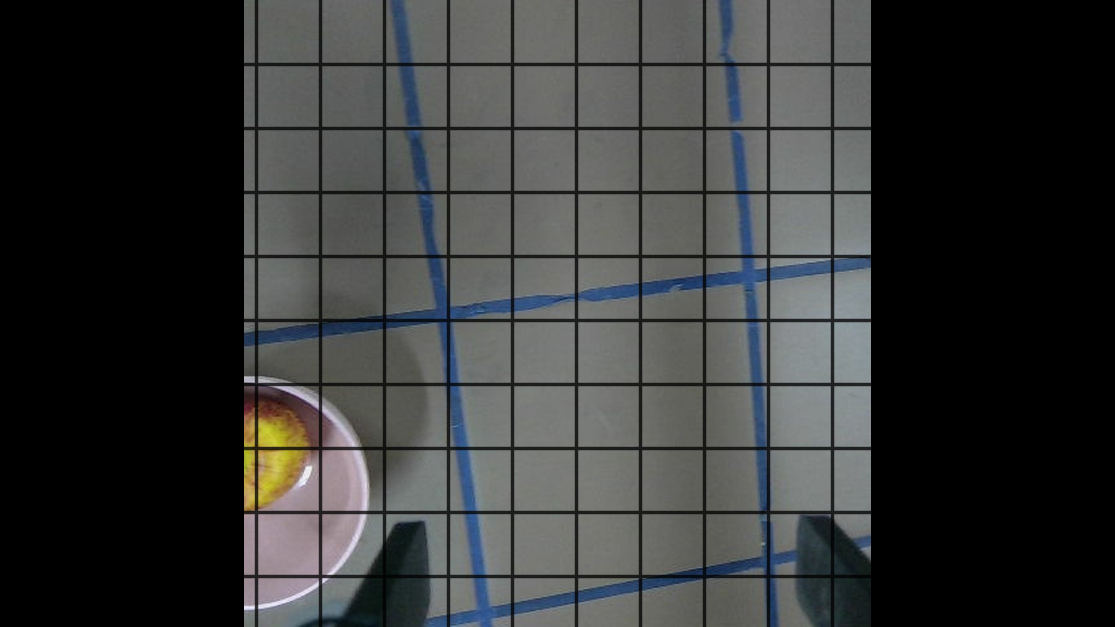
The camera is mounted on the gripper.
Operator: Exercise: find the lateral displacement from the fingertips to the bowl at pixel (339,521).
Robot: The lateral move that lines the hand up with the bowl at pixel (339,521) is 16.9 centimeters to the left.
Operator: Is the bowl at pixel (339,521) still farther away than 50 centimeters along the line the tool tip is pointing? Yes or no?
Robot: no
